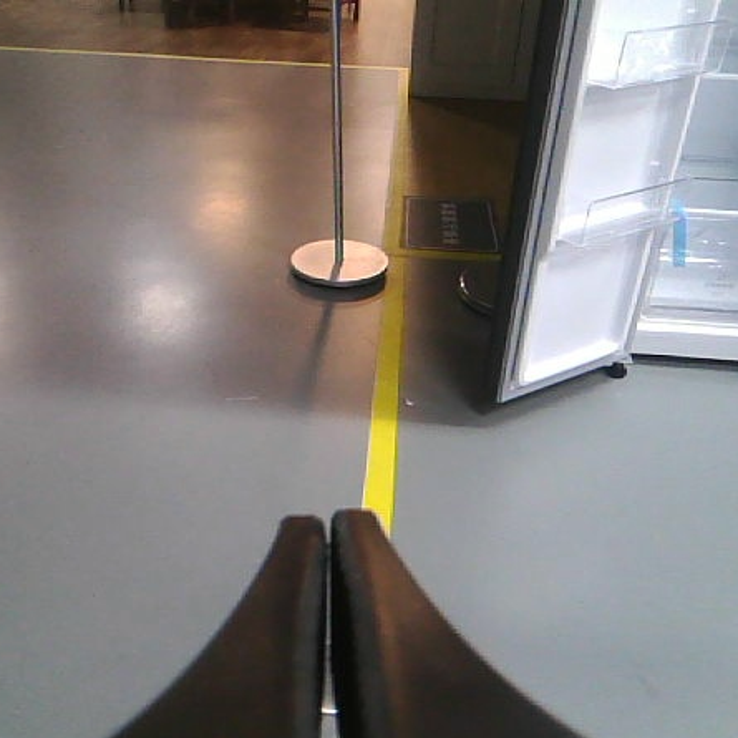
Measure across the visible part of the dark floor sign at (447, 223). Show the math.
Real size ≈ 27.9 cm
Edges: (404, 222), (494, 226)
Size in the image = sqrt((494 - 404)^2 + (226 - 222)^2) = 90 px
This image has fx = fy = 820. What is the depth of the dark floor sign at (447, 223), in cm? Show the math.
Depth = focal length * real size / size in the image = 820 * 27.9 / 90 = 254.2 cm
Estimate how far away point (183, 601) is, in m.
1.265
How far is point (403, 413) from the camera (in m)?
1.691
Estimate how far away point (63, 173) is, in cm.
293.8
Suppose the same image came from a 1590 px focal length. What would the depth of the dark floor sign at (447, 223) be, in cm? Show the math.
Depth = focal length * real size / size in the image = 1590 * 27.9 / 90 = 492.9 cm
